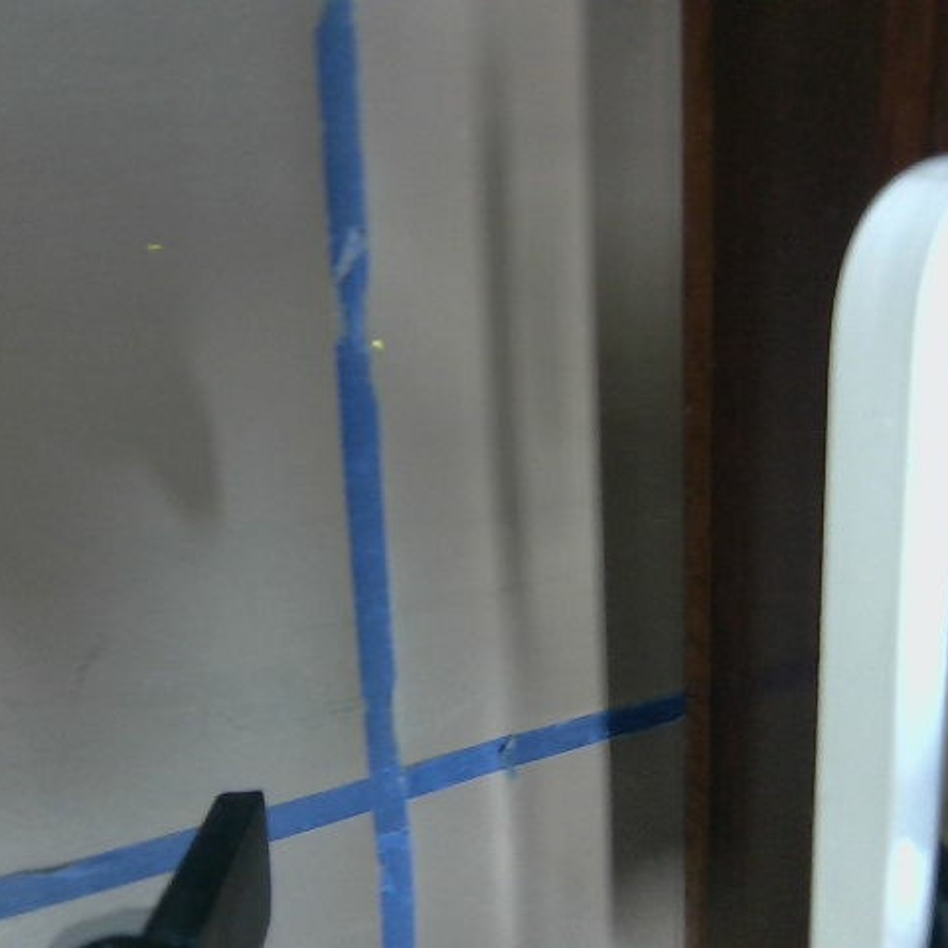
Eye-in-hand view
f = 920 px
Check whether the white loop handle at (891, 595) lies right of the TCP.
Yes
